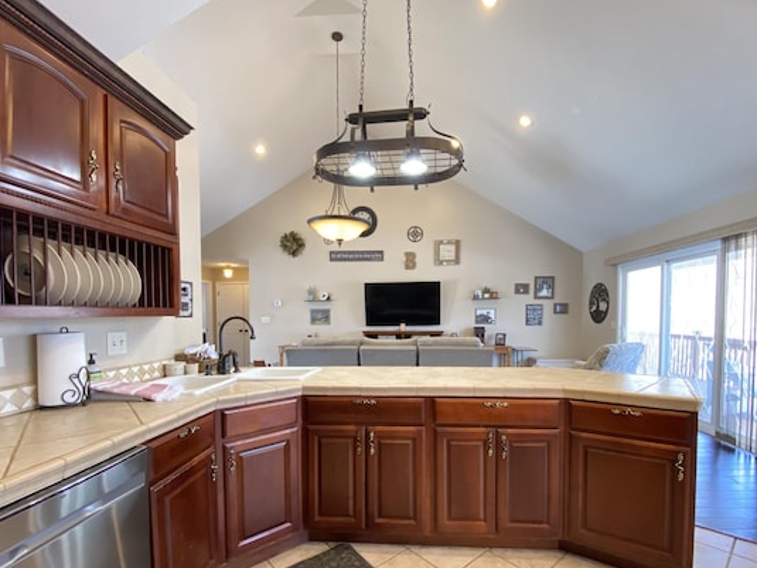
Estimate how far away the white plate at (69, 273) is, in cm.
145.6
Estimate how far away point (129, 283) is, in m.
1.771
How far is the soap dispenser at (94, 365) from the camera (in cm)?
170.4
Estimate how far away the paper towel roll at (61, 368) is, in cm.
153.1
